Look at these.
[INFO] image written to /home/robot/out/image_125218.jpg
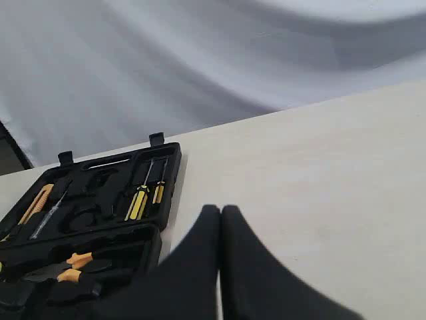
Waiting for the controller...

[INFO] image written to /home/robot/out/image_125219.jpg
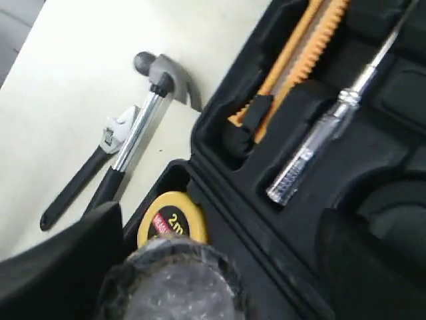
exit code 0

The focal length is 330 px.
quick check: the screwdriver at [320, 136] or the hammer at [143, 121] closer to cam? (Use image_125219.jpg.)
screwdriver
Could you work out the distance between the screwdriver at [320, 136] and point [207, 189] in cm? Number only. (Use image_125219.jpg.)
7.6
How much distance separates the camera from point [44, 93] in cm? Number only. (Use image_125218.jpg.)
102.7
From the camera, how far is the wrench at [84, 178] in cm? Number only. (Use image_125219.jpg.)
34.7
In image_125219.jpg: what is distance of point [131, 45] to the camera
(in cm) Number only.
37.6
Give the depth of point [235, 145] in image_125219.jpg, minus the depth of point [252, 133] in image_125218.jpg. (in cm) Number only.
-42.7
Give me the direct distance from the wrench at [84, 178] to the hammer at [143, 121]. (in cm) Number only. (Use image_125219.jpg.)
10.1
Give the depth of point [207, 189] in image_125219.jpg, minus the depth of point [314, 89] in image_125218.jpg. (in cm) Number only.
-73.5
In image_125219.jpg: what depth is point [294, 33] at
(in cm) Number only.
20.4
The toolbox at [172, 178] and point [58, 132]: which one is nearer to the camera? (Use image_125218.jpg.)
toolbox at [172, 178]
